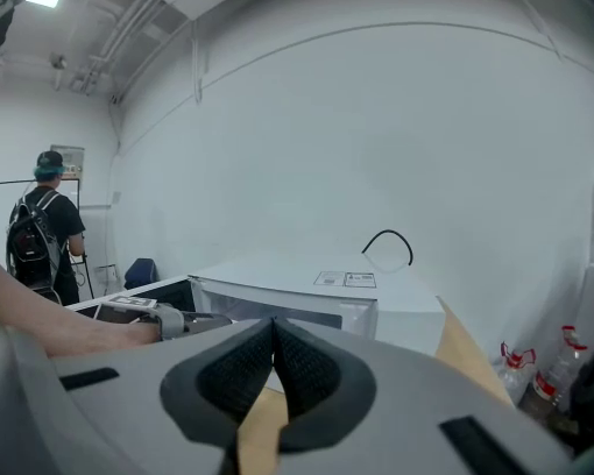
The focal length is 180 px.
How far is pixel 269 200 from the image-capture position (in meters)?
0.823

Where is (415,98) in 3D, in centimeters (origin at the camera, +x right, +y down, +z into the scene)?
(52.1, -57.9, 55.9)

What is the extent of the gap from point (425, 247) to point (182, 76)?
2029 mm

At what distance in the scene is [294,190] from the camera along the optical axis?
0.780m

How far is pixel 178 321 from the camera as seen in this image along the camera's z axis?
0.175 metres

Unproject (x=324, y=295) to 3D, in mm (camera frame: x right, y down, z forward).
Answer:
(36, 75, 226)

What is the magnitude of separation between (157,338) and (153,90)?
88.88 inches

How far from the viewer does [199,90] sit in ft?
2.916

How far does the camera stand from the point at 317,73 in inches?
26.32

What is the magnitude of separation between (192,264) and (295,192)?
33.23 inches

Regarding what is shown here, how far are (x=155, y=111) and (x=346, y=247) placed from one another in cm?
194.4

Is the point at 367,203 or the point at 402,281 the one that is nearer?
the point at 402,281

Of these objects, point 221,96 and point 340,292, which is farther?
point 221,96

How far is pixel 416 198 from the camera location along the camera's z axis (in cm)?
62.8

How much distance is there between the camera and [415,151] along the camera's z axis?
0.603 meters

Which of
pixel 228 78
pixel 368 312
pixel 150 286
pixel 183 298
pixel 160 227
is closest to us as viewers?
pixel 368 312

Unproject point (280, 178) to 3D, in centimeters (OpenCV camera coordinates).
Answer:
(-7.7, -27.6, 79.4)

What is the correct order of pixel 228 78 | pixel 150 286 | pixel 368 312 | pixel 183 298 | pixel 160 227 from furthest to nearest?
pixel 160 227 → pixel 228 78 → pixel 183 298 → pixel 150 286 → pixel 368 312

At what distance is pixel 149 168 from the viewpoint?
1.148 meters

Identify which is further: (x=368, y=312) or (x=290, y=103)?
(x=290, y=103)

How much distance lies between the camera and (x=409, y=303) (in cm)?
18.2

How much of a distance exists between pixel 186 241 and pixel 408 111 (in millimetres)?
1419

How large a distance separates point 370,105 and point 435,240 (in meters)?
0.619
